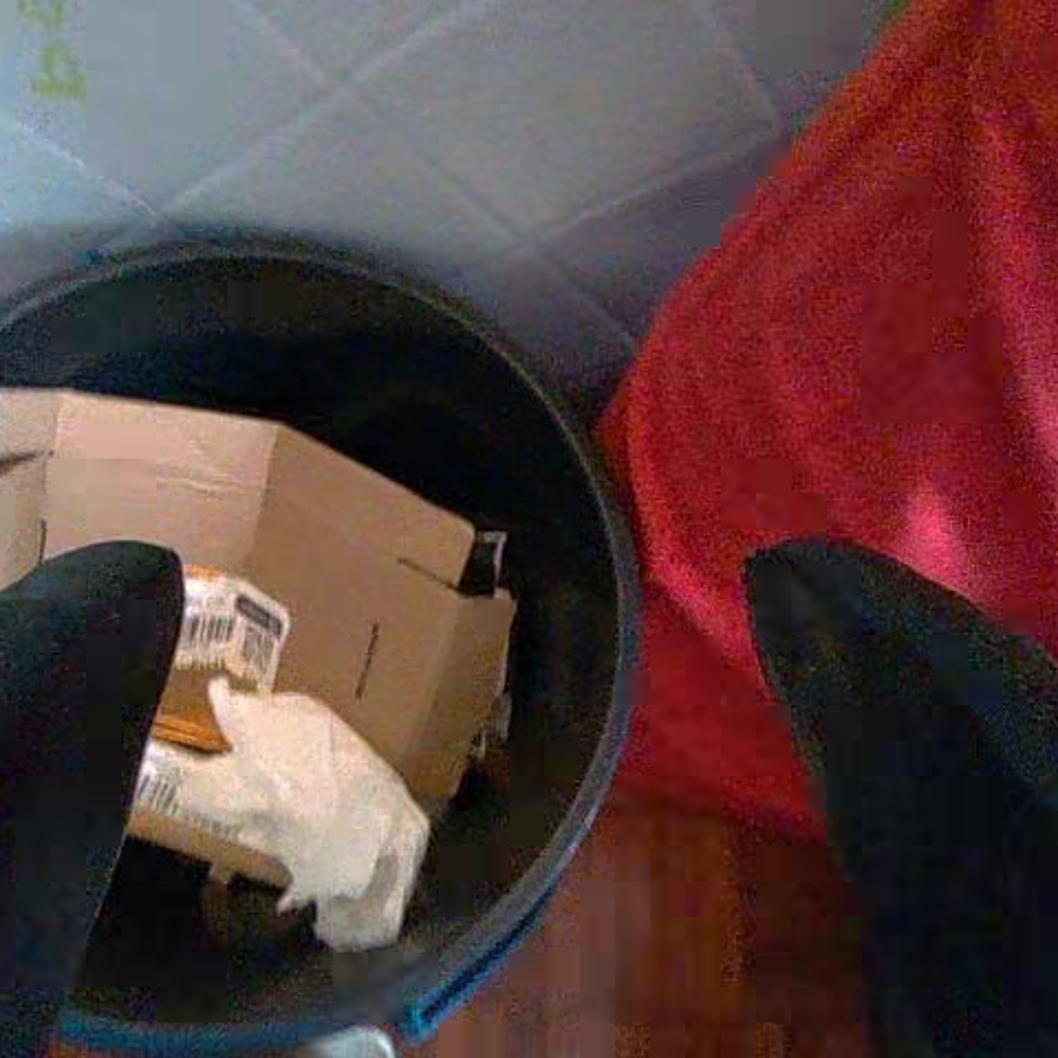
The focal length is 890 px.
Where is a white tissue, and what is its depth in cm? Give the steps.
Location: (329, 810)
Endpoints: (254, 846), (377, 757)
Size in pixels = sqrt((377 - 254)^2 + (846 - 757)^2) = 152 px
True size: about 6.2 cm
Distance = focal length * true size / size in pixels = 890 * 6.2 / 152 = 36.3 cm
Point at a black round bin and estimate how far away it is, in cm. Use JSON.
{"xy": [366, 336], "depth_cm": 38.9}
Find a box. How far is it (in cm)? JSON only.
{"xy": [254, 501], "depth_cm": 40.6}
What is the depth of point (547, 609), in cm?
37.8
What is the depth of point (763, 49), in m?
0.28
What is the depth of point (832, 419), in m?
0.23
